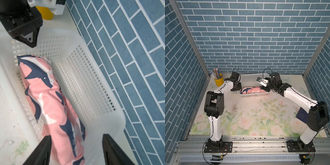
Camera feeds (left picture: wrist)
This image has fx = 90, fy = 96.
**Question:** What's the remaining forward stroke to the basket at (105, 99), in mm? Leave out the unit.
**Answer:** 197

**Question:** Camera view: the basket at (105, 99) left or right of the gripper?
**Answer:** right

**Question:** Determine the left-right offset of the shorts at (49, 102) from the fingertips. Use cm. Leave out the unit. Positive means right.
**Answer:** -5.8

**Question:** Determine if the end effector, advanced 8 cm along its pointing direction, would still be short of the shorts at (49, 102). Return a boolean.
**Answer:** True

